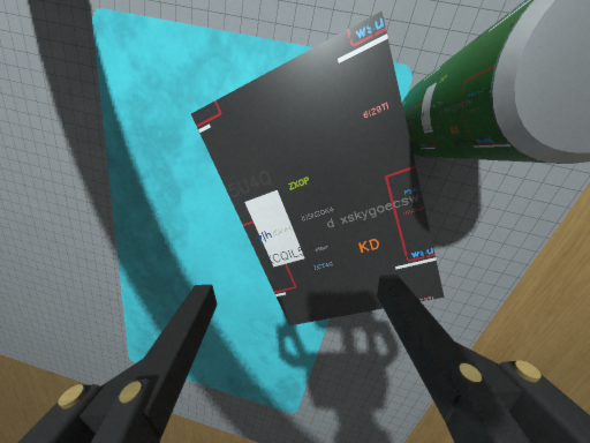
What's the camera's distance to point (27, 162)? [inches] 10.4 in
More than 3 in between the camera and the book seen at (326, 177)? yep
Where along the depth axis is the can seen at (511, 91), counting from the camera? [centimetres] 7.3 cm
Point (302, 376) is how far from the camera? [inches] 12.1 in
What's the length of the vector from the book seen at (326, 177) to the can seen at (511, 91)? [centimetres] 11.6 cm
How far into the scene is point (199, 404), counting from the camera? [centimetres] 37.3 cm
